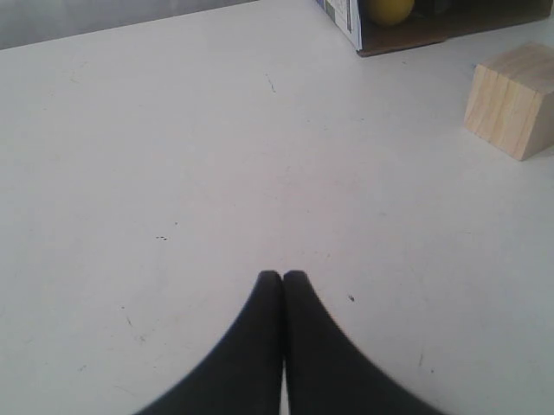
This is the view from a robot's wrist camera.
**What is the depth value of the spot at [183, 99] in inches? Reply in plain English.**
The z-distance from the camera to the spot at [183, 99] is 20.4 inches.

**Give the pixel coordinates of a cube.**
[512, 98]

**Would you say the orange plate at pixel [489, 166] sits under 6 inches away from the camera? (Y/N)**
I can't find the orange plate in this picture.

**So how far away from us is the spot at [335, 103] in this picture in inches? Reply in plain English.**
The image puts the spot at [335, 103] at a depth of 18.8 inches.

